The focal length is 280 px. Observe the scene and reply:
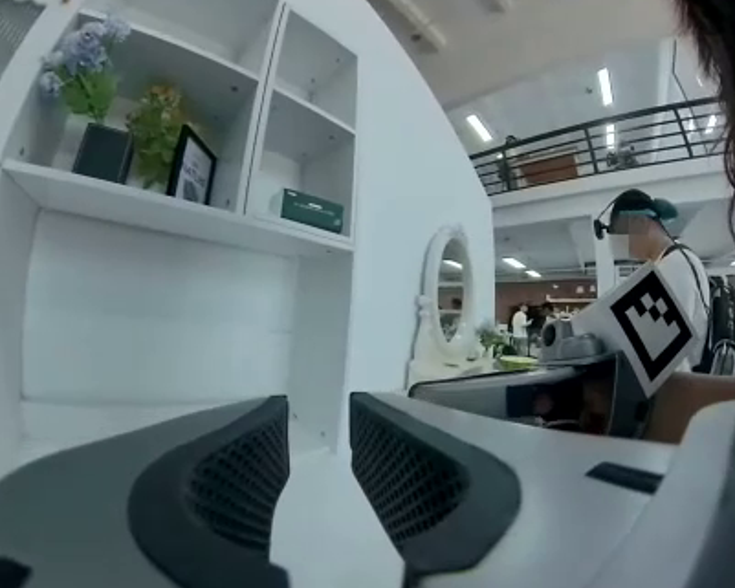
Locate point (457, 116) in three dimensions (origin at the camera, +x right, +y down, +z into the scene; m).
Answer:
(1.992, -3.593, 5.068)

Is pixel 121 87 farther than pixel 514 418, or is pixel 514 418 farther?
pixel 121 87

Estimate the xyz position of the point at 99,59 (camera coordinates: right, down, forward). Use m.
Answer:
(-0.400, -0.366, 0.211)

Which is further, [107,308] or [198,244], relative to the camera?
[198,244]

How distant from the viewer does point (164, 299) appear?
53.9 centimetres

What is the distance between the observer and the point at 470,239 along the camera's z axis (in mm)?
1876

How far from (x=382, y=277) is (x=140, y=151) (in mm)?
932

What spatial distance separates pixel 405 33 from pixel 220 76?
590.7cm

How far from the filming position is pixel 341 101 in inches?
28.75

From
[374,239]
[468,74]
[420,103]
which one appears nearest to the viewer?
[374,239]

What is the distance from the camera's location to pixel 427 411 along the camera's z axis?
0.287ft

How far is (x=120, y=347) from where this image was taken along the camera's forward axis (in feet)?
1.52

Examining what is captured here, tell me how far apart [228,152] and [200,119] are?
175 millimetres

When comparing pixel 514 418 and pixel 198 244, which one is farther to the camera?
pixel 198 244

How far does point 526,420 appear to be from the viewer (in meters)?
0.15

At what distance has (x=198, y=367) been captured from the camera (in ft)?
1.98

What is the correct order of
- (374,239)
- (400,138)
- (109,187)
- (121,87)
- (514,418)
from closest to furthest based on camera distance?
(514,418), (109,187), (121,87), (374,239), (400,138)

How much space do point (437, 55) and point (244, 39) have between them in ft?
18.85

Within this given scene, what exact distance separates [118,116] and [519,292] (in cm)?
756.7

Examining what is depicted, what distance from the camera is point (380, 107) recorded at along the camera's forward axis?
47.08 inches

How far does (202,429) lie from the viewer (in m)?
0.07

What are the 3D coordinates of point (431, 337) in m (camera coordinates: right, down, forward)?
(0.311, 0.213, 1.354)

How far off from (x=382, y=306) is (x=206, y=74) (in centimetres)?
97.1
